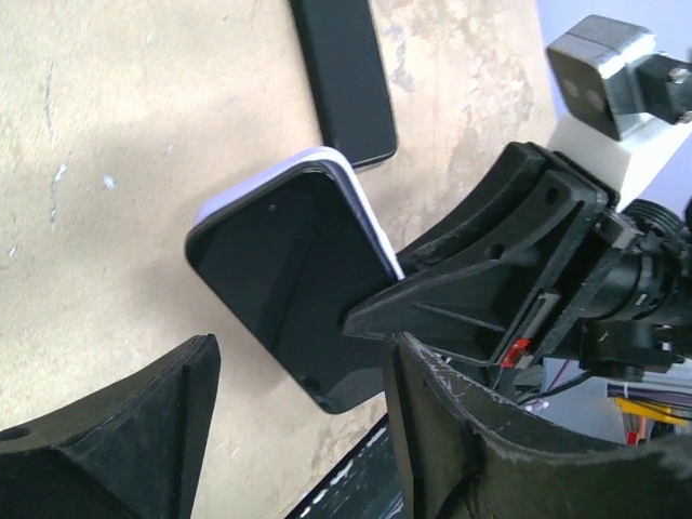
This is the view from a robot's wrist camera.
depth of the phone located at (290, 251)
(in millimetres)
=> 203 millimetres.
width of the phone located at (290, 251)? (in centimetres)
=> 7.7 centimetres.
